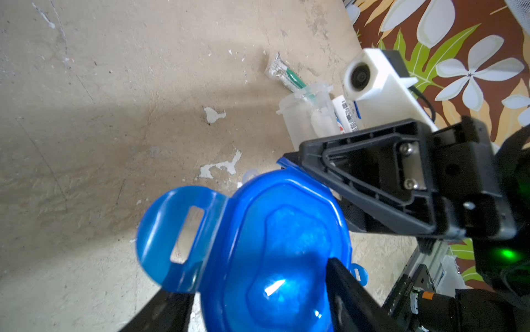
Prompt: From fingertips to the wrapped toothbrush at pixel (286, 74), what's the distance? Roughly is fine.
Response: The distance from the fingertips to the wrapped toothbrush at pixel (286, 74) is 29 centimeters.

Prompt: I'd like the distance from the camera to the lid at pixel (275, 244). Roughly is fine.
Response: The camera is separated from the lid at pixel (275, 244) by 9 centimeters.

Prompt: What move in the plane perpendicular to the gripper's axis makes the tool tip face the lid at pixel (275, 244) head-on? Roughly is fine.
Response: The alignment correction needed for the lid at pixel (275, 244) in the gripper's own frame is 1 centimeter to the right and 2 centimeters up.

